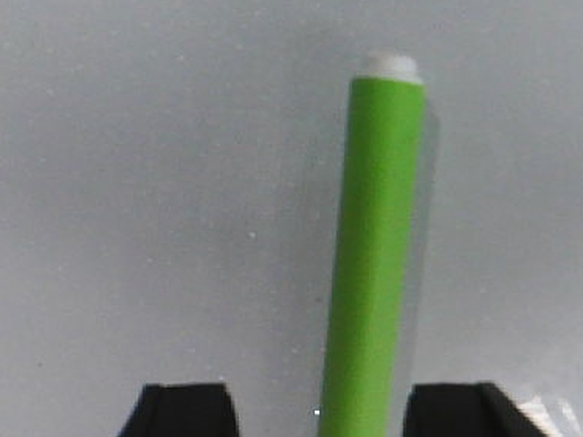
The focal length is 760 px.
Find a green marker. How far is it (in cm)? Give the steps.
Pixel: (388, 92)
Endpoints: (333, 276), (401, 283)
Apparent size = √((401 - 333)² + (283 - 276)²) = 68 px
Physical size ≈ 1.5 cm
Distance from the camera = focal length · physical size / apparent size = 760 · 1.5 / 68 = 16.8 cm
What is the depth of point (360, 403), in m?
0.167
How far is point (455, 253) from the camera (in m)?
0.174
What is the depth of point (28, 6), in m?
0.184
